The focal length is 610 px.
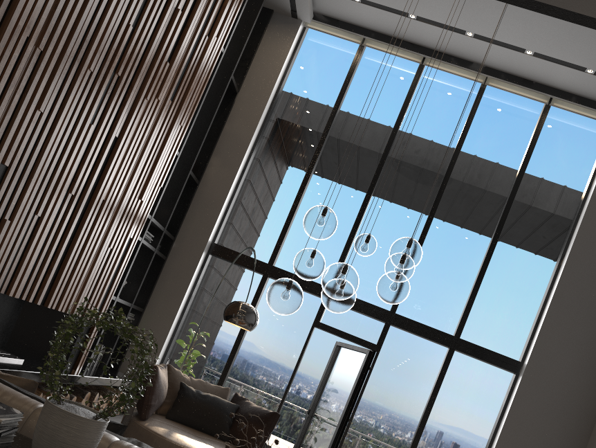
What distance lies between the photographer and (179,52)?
238 inches

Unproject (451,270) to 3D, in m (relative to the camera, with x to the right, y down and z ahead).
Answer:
(1.99, 0.60, 7.90)

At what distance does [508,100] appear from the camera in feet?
27.8

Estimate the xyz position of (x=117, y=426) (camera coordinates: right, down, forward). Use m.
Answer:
(-0.76, 0.84, 2.43)

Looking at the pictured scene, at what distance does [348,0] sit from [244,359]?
479 centimetres

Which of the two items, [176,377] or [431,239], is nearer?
[176,377]

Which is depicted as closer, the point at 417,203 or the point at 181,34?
the point at 181,34

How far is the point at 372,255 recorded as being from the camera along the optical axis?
805cm

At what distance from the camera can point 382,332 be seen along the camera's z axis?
25.1 ft

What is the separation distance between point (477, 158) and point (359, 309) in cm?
254

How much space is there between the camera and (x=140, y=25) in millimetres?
5268

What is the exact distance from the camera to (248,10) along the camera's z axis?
8315 millimetres

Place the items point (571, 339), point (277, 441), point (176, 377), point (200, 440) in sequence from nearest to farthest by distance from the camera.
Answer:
point (277, 441)
point (200, 440)
point (176, 377)
point (571, 339)

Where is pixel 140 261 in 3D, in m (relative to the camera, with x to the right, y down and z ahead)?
(-1.96, 0.46, 7.49)

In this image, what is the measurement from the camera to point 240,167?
8299 millimetres

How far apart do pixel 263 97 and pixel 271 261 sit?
221cm

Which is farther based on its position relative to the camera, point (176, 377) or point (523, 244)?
point (523, 244)

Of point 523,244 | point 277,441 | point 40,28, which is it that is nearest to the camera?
point 277,441

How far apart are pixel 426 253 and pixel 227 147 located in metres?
2.99

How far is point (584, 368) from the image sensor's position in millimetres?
7172

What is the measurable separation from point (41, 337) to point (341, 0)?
18.4 feet

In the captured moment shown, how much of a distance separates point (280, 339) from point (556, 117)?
463 cm

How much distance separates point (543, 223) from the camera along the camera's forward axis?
7.98 meters
